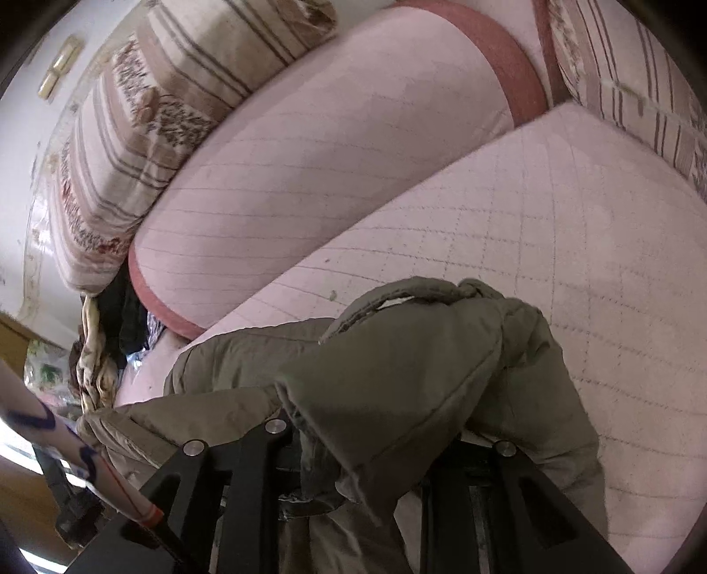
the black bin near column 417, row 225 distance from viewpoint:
Not in the image.
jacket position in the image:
column 398, row 375
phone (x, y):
Phone not found.
